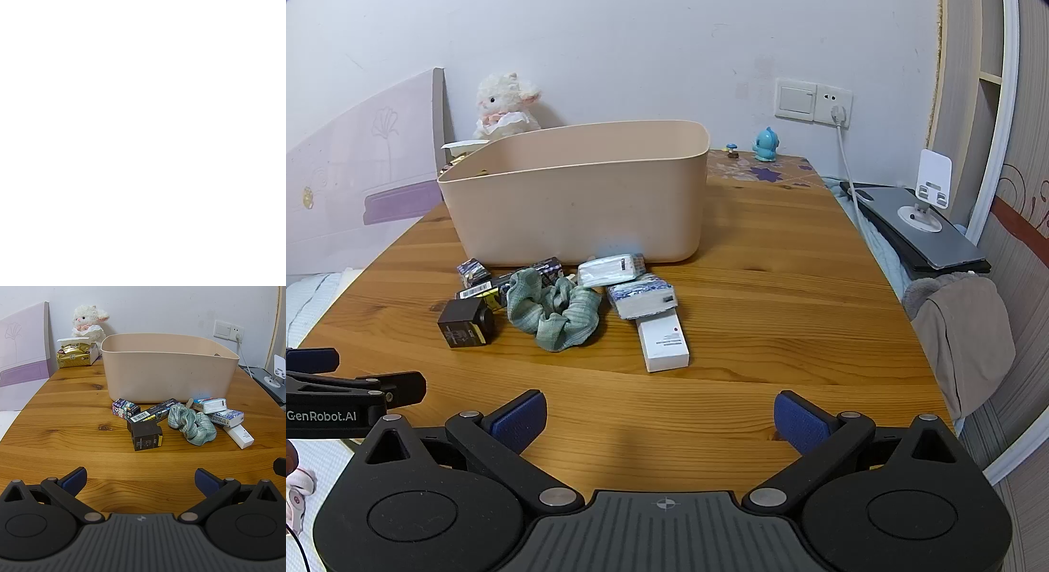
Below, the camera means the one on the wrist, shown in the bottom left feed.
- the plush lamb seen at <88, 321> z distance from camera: 20.3 inches
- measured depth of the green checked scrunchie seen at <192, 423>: 9.2 inches
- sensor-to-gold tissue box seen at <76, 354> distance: 19.5 inches
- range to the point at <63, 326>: 23.4 inches
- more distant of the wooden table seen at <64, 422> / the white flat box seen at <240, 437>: the wooden table
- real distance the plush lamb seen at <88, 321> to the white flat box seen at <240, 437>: 25.0 inches
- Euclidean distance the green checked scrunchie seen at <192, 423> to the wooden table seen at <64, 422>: 9.4 inches
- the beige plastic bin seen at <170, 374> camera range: 11.3 inches
